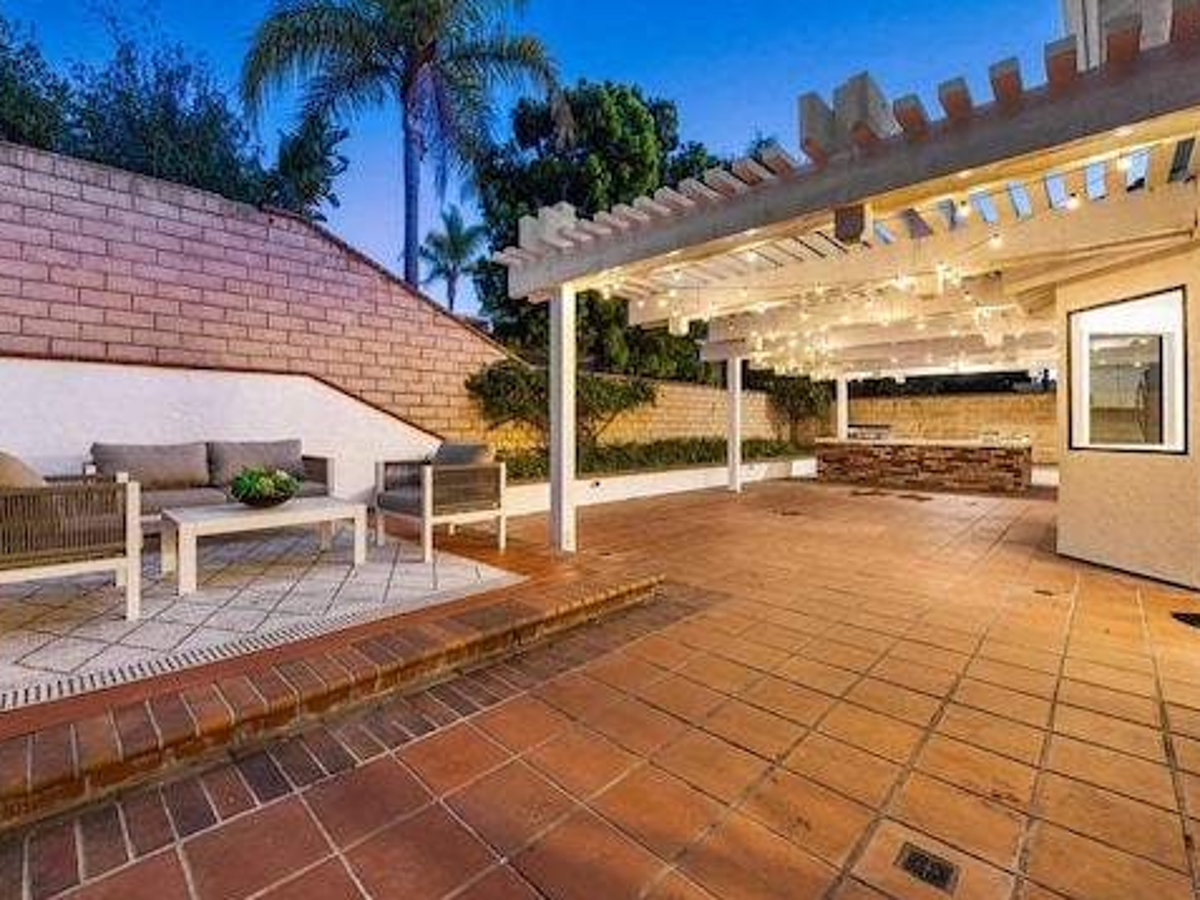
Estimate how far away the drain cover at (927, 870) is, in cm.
147.4
